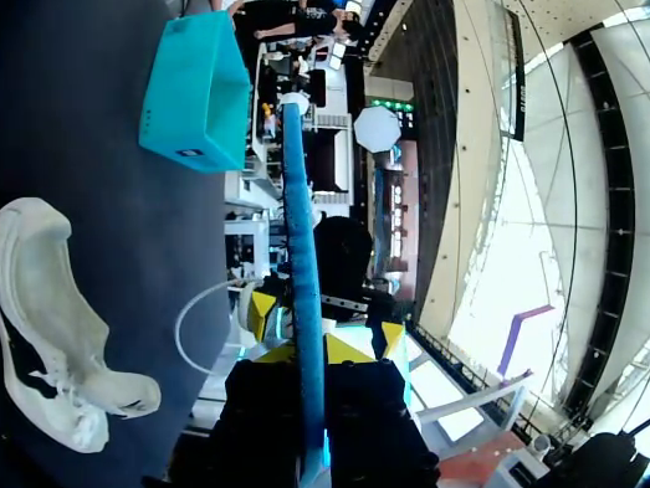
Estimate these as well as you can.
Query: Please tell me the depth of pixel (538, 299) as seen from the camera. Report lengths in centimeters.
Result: 347.8cm.
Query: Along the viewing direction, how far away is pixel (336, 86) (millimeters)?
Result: It's 6360mm away.
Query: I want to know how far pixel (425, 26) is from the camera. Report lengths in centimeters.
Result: The depth is 496.5cm.
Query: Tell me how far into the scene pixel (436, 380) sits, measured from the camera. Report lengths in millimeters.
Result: Estimated at 3309mm.
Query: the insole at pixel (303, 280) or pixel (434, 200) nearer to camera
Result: The nearer one is the insole at pixel (303, 280).
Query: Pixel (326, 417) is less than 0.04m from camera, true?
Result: Nope.
